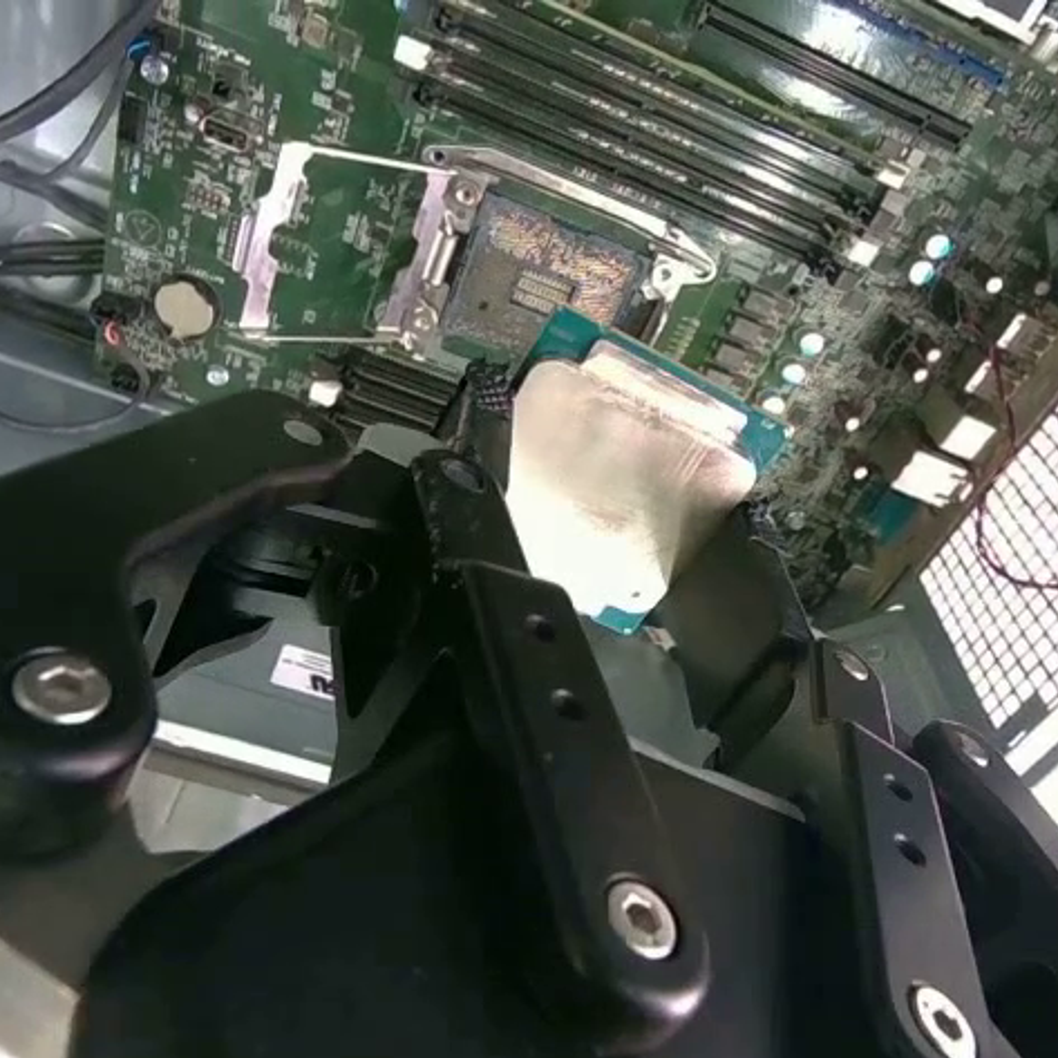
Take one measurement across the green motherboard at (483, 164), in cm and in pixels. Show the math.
True size ≈ 28.2 cm
Opposite edges: (164, 61), (998, 330)
Size in the image = √((998 − 164)² + (330 − 61)²) = 876 px
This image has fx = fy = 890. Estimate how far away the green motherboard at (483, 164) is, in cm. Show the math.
Depth = focal length × true size ÷ size in the image = 890 × 28.2 ÷ 876 = 28.7 cm
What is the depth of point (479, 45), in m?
0.257
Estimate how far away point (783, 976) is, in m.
0.071
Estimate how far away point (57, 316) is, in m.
0.326
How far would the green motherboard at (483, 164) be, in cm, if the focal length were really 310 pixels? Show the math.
Depth = focal length × true size ÷ size in the image = 310 × 28.2 ÷ 876 = 10.0 cm
